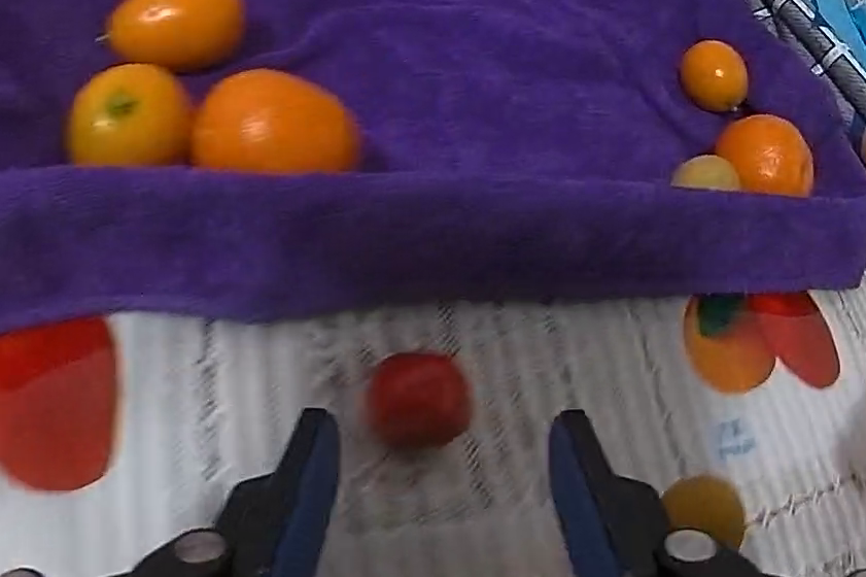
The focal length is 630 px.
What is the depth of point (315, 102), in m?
0.14
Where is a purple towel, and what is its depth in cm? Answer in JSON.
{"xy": [501, 36], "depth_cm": 23.8}
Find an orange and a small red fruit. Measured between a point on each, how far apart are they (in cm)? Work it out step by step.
Orange: at (261, 120), depth: about 13.6 cm
Small red fruit: at (415, 389), depth: about 13.4 cm
Gap in the image plane: about 6.9 cm
Depth gap = 13.6 - 13.4 = 0.2 cm
Total distance = sqrt(gap in the image plane^2 + depth gap^2) = sqrt(6.9^2 + 0.2^2) = 6.9 cm
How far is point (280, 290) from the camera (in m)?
0.14
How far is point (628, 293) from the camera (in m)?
0.19
